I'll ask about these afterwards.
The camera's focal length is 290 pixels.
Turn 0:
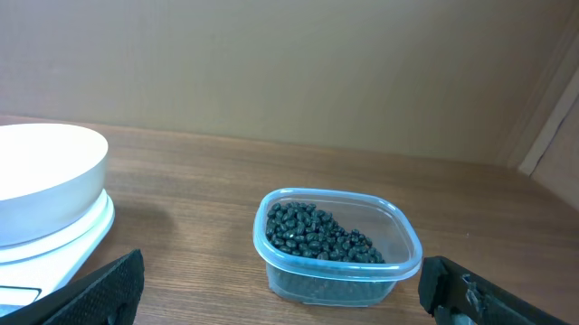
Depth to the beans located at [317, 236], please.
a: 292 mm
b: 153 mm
a

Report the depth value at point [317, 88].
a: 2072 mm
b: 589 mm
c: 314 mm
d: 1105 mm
b

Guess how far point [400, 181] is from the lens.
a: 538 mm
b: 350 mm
a

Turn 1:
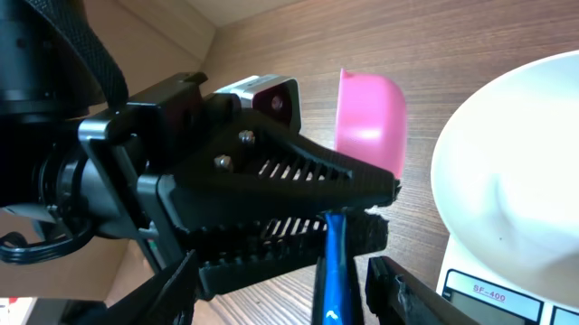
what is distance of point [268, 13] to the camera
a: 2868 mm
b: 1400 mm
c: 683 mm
c

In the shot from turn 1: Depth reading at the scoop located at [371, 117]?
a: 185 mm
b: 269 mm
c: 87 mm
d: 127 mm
d

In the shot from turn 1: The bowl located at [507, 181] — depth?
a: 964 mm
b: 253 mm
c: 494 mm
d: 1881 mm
b

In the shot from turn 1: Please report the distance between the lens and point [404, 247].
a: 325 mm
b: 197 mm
a

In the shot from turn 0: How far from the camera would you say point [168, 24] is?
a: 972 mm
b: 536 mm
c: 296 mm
b

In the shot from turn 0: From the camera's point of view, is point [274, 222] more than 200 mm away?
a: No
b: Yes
b

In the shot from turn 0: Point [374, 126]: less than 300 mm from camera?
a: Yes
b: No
b

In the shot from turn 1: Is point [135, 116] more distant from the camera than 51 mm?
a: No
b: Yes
b

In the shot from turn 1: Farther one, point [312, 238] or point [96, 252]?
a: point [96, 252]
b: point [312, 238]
a

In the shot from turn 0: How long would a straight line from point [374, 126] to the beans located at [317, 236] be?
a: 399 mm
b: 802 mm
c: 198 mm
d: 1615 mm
a

